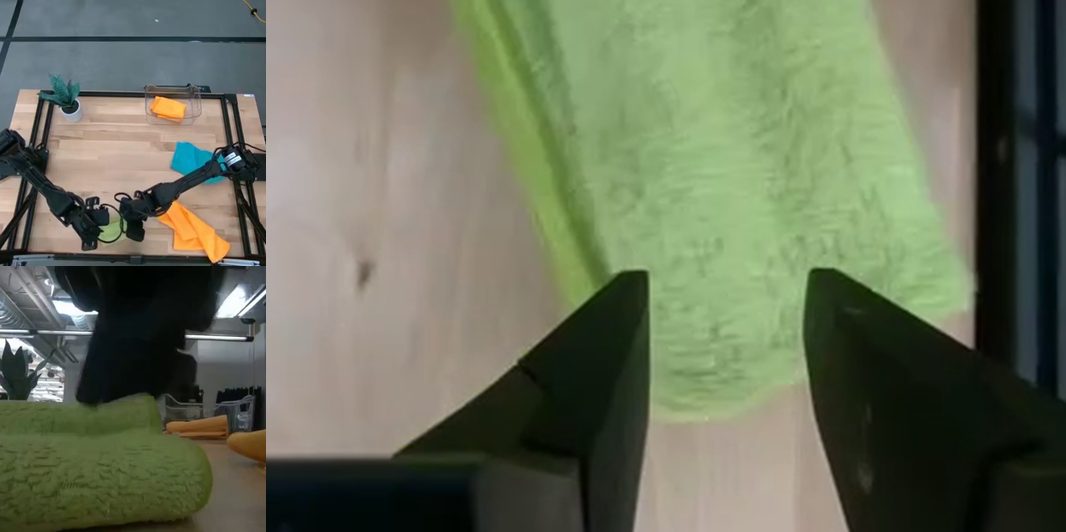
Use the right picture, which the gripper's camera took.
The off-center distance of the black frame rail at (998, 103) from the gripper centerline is 8.0 cm to the right.
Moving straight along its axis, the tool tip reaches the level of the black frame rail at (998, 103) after 9.7 cm.
